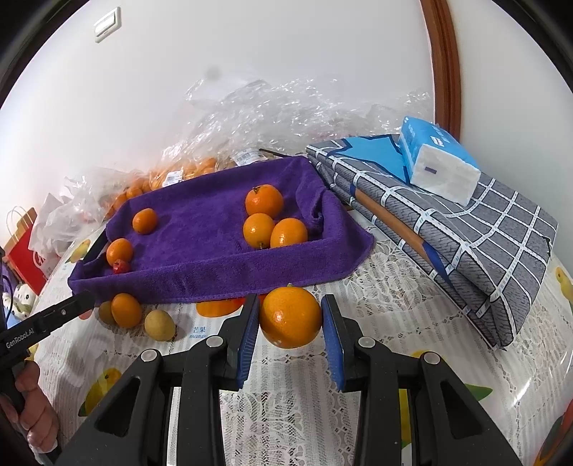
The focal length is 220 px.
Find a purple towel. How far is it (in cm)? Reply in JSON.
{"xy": [201, 229], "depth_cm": 25.6}
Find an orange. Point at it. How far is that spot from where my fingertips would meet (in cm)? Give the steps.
Where the fingertips would meet: at (292, 304), depth ≈ 12.9 cm
Orange: at (290, 317), depth ≈ 10.3 cm
Forward = object depth − fingertip depth = 10.3 − 12.9 = -2.6 cm
Right of the fingertips ≈ -0.1 cm
Down from the fingertips ≈ -0.1 cm
Total distance = √(forward² + right² + down²) = √((-2.6)² + (-0.1)² + (-0.1)²) = 2.6 cm
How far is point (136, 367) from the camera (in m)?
0.054
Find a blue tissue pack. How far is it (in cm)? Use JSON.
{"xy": [437, 161], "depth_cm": 19.2}
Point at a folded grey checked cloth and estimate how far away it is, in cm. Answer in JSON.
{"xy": [465, 229], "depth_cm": 16.3}
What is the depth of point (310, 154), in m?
0.293
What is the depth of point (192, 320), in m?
0.165
